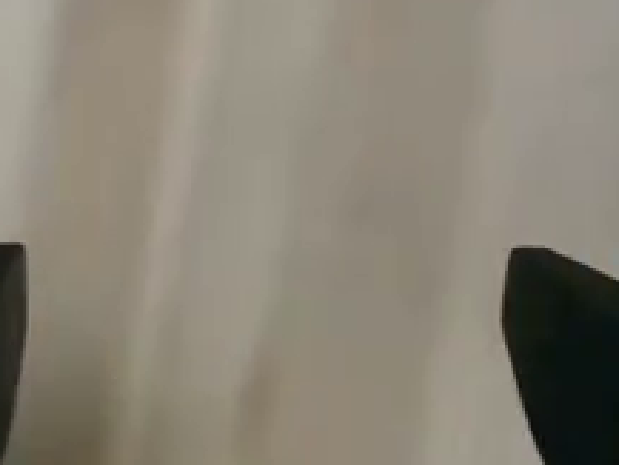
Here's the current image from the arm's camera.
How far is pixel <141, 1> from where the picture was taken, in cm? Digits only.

29.3

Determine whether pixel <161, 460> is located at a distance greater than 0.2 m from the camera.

Yes

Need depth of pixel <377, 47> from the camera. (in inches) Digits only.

10.8

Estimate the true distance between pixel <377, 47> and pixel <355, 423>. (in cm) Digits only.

11.0

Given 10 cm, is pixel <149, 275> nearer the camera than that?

No

